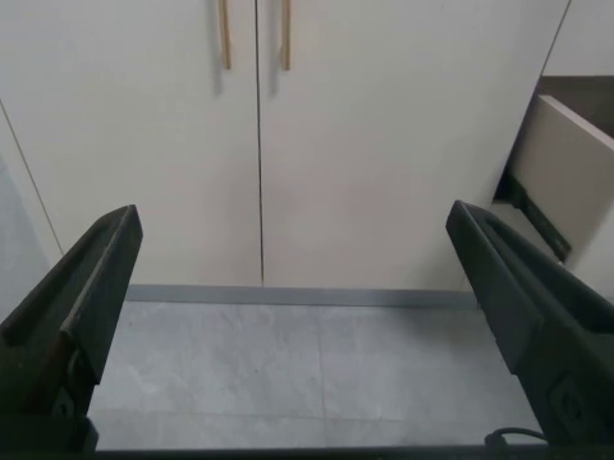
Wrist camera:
[request] Find the depth of the spot at pixel (42, 225). Tell me briefly.
[reply] I'd estimate 29.5 inches.
[request] Depth to the doors located at (371, 128), please. Tell me briefly.
[reply] The depth is 25.8 inches.
[request] What is the direct line distance between the spot at pixel (348, 419) and the doors located at (371, 128)? Tell me briefly.
[reply] Approximately 20.6 inches.
[request] I'm trying to figure out if the spot at pixel (348, 419) or the spot at pixel (17, 159) is closer to the camera. Which? Tell me briefly.
[reply] The spot at pixel (17, 159) sits closer.
[request] 10 inches — is the spot at pixel (567, 105) closer than that to the camera? (yes/no)
[reply] no
[request] what is distance of the spot at pixel (150, 431) to the camera
Tell me briefly.
[reply] I'd estimate 28.2 inches.
